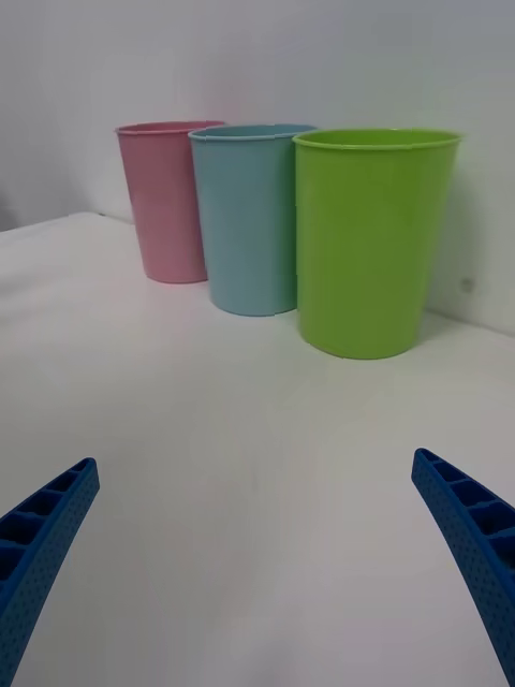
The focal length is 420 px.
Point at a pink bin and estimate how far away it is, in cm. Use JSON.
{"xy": [167, 202], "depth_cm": 60.8}
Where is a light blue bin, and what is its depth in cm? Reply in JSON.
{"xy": [251, 218], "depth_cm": 50.5}
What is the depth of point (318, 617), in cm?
24.8
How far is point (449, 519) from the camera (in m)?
0.113
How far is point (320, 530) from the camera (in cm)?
29.7
